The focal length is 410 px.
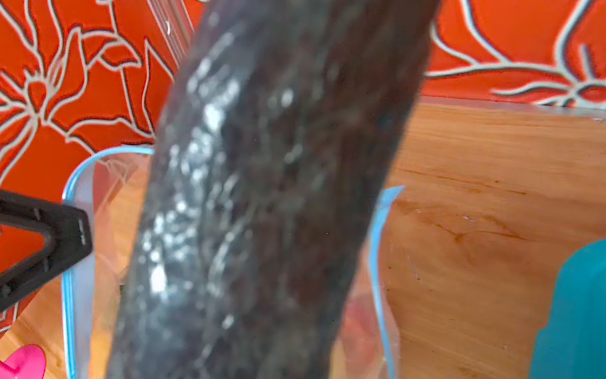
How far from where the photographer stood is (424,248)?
0.416 m

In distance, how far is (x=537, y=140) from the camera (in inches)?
18.43

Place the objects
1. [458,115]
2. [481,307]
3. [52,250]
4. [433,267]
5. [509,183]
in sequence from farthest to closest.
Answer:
[458,115] > [509,183] > [433,267] > [481,307] > [52,250]

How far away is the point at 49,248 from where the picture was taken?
0.119m

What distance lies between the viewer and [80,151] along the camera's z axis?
56.4 centimetres

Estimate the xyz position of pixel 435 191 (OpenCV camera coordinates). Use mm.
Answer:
(119, 5, 455)

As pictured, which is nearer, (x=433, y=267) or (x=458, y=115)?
(x=433, y=267)

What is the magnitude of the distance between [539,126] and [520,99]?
0.058 m

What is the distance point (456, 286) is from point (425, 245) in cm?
4.5

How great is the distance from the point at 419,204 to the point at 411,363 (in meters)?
0.152

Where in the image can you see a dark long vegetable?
(247,271)

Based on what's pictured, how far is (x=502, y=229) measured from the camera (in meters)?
0.414

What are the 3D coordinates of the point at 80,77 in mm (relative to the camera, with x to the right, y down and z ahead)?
(-313, -152, 546)

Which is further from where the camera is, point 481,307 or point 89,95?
point 89,95

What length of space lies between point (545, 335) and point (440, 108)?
1.046 ft

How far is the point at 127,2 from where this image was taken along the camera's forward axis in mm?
593

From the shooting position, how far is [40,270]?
0.384 ft

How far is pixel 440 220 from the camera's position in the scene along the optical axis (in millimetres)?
433
